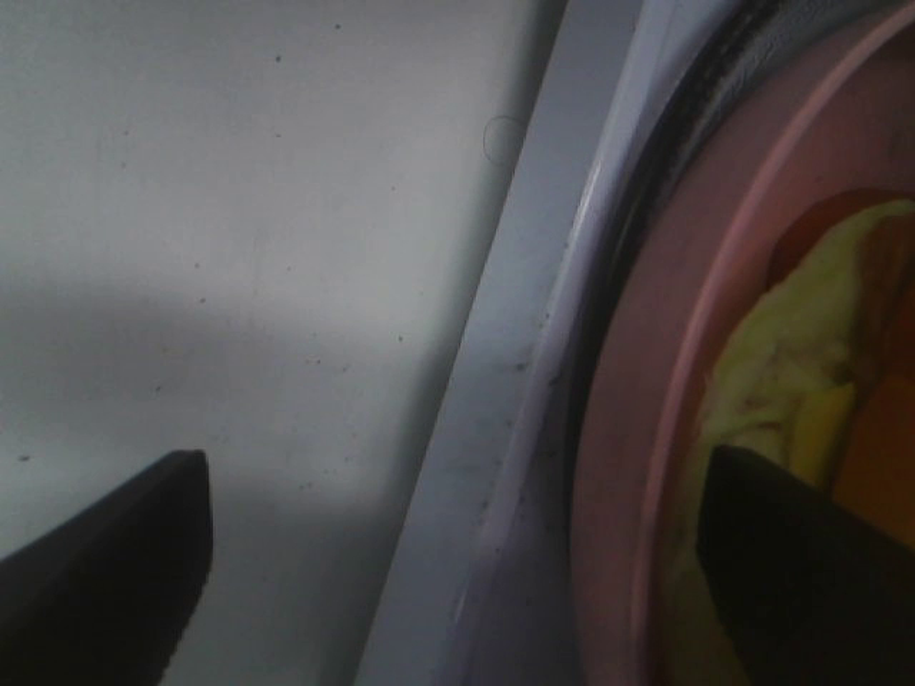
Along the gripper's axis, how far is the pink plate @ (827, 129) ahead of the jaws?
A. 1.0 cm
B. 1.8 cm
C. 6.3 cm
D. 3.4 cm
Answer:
C.
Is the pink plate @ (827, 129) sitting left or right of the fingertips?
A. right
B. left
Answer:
A.
